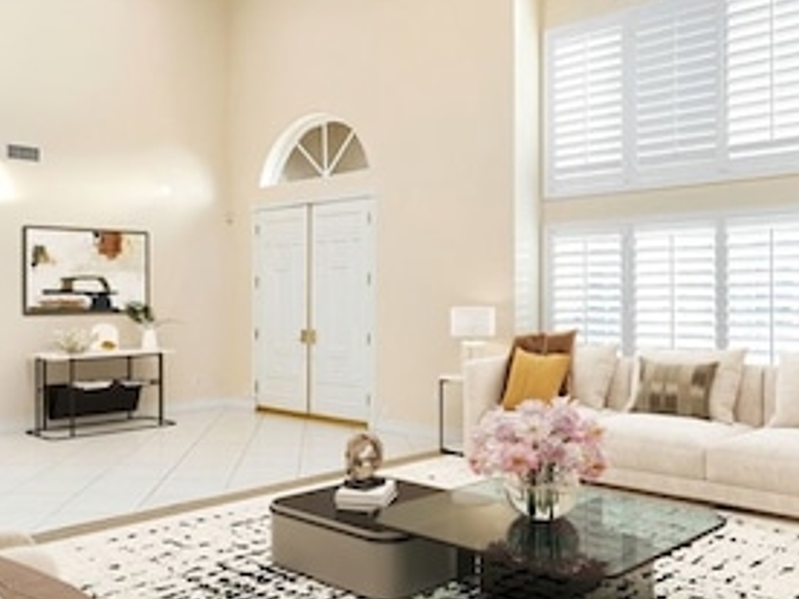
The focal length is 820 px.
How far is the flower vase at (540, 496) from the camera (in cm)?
318.0
